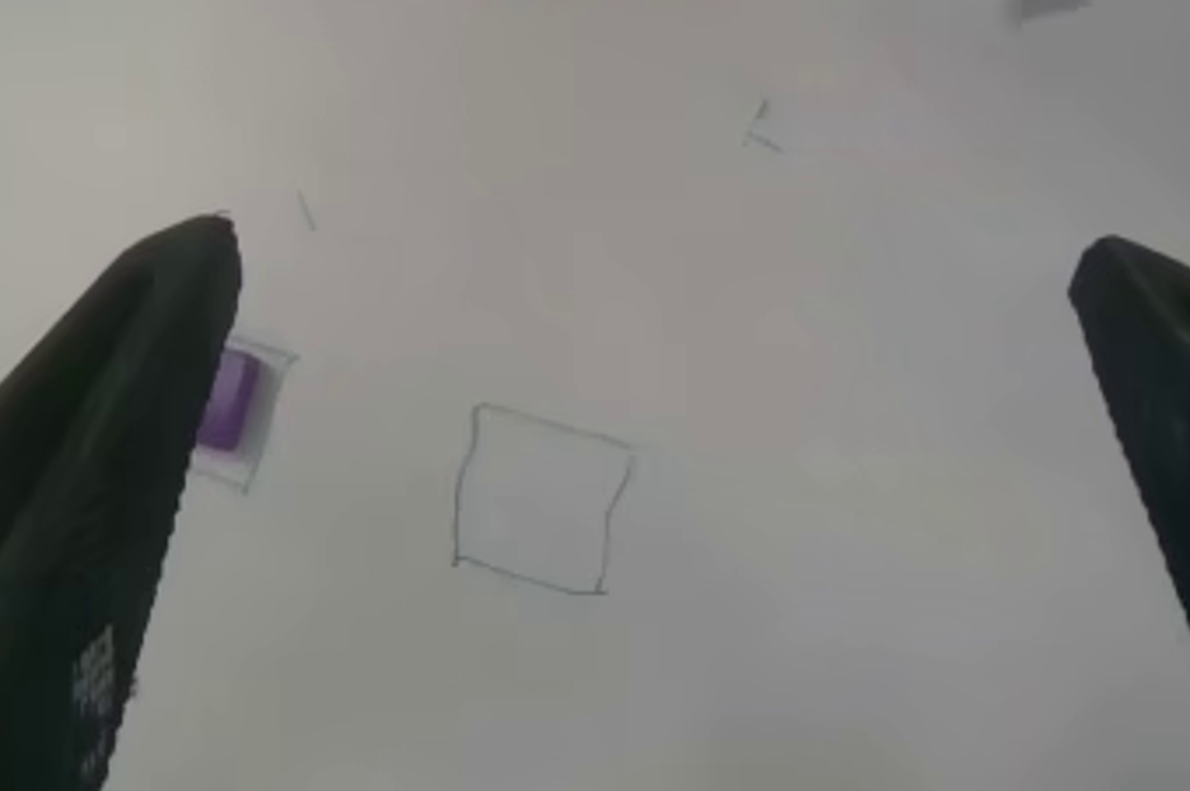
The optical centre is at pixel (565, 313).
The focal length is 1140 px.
Where in 3D space is the bare drawn square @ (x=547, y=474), relative to the camera? Use the camera axes x right, y up, z backward and give the answer in mm.
Answer:
[-5, -49, -348]
